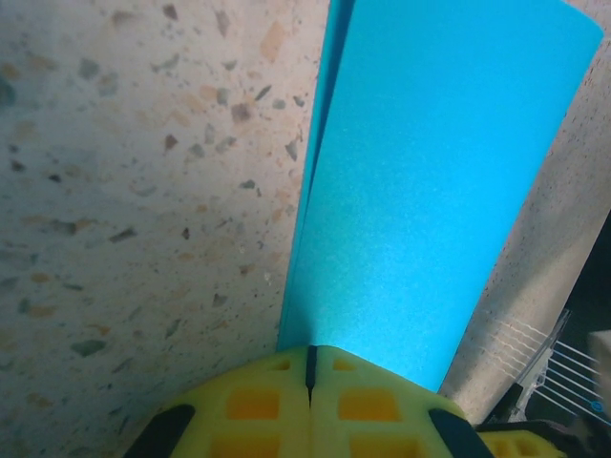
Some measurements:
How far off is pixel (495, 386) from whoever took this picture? 0.353 m
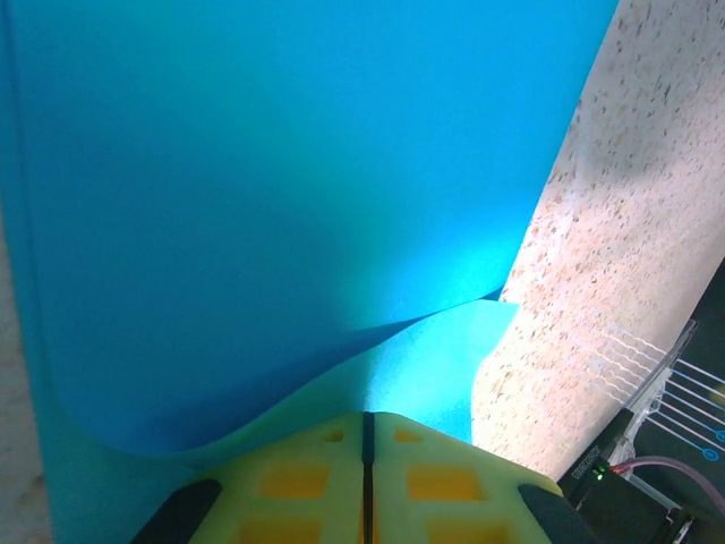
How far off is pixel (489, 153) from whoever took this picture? 0.081 m
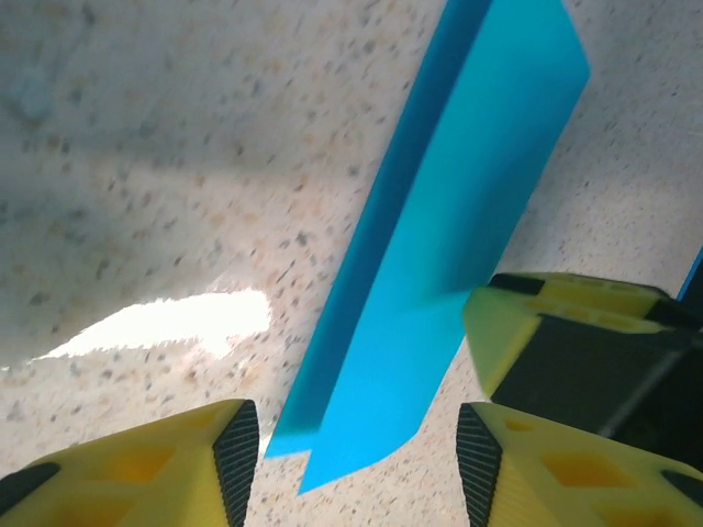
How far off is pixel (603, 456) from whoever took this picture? 0.066 m
